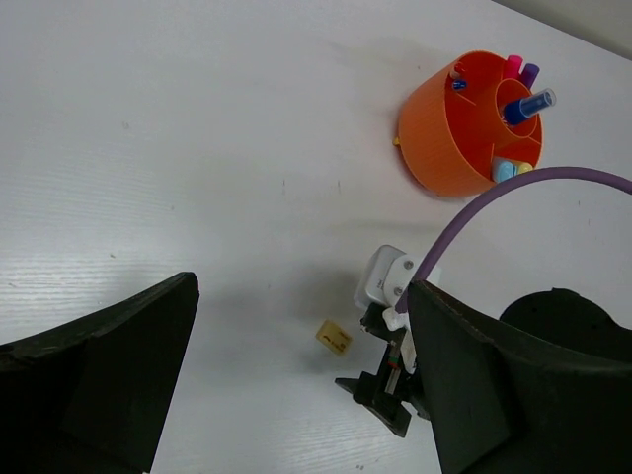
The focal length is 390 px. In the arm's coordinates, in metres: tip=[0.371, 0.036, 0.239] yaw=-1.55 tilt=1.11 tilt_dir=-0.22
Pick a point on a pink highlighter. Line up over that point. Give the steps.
Pink highlighter: pixel (514, 61)
Spot straight below the gripper: (203, 297)
Offset right in the picture ≈ 0.290 m
Offset up in the picture ≈ 0.252 m
Picture right, in the arm's axes = (cos(yaw), sin(yaw)) = (cos(-1.55), sin(-1.55)) = (0.021, -1.000)
Picture up, in the arm's axes = (-sin(yaw), cos(yaw)) = (1.000, 0.021)
Move = offset right * picture right + offset up * picture up = 0.290 * (0.021, -1.000) + 0.252 * (1.000, 0.021) = (0.258, -0.285) m
New position = tip + move = (0.371, 0.036) + (0.258, -0.285) = (0.629, -0.249) m
Length of the move = sqrt(0.258^2 + (-0.285)^2) = 0.384 m
Lined up before moving (within 0.02 m)? 0.384 >= 0.02, so no
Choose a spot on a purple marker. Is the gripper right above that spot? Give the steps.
Purple marker: pixel (529, 73)
Spot straight below the gripper: (203, 297)
Offset right in the picture ≈ 0.308 m
Offset up in the picture ≈ 0.242 m
Picture right, in the arm's axes = (cos(yaw), sin(yaw)) = (cos(-1.55), sin(-1.55)) = (0.021, -1.000)
Picture up, in the arm's axes = (-sin(yaw), cos(yaw)) = (1.000, 0.021)
Move = offset right * picture right + offset up * picture up = 0.308 * (0.021, -1.000) + 0.242 * (1.000, 0.021) = (0.248, -0.303) m
New position = tip + move = (0.371, 0.036) + (0.248, -0.303) = (0.619, -0.267) m
Length of the move = sqrt(0.248^2 + (-0.303)^2) = 0.392 m
Lined up (within 0.02 m)? 0.392 >= 0.02, so no
